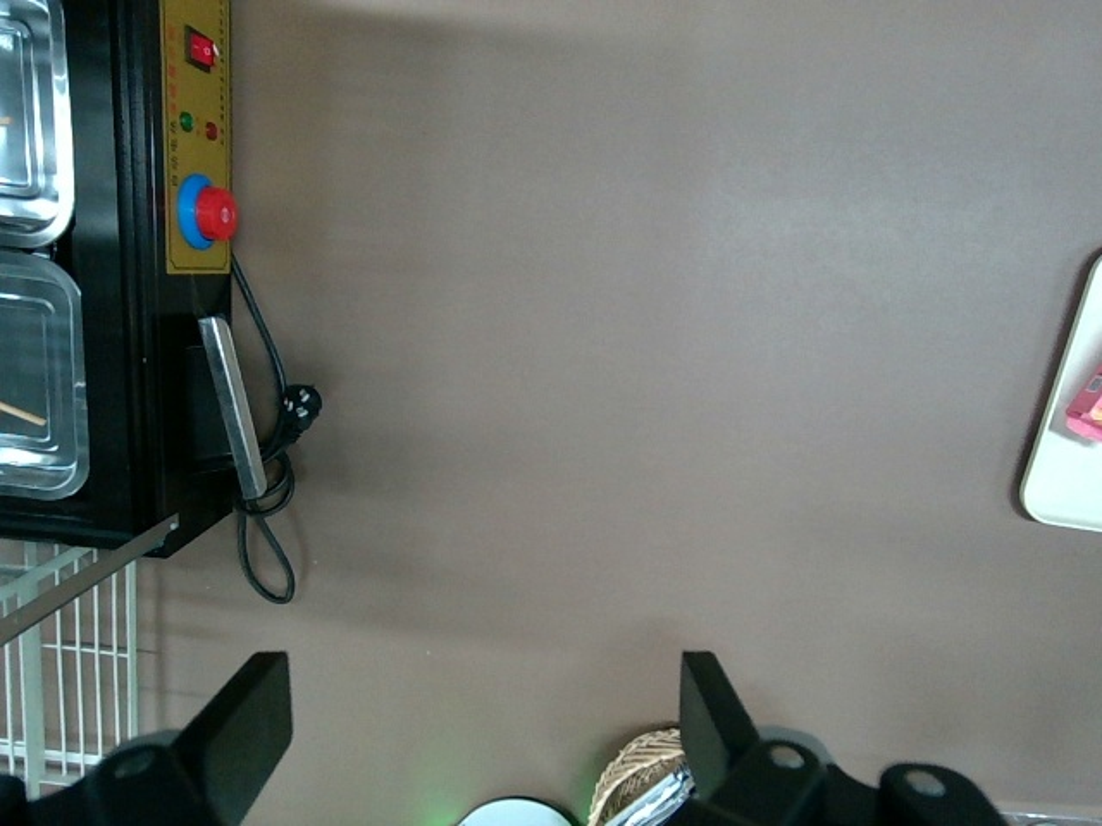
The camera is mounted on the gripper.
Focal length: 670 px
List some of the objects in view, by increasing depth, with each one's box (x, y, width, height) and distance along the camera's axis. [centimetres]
- clear plastic container: [0, 251, 88, 248]; 48.4 cm
- white tray: [1021, 258, 81, 274]; 60.1 cm
- wicker basket: [587, 728, 97, 98]; 64.5 cm
- white wire rack: [0, 542, 139, 255]; 70.0 cm

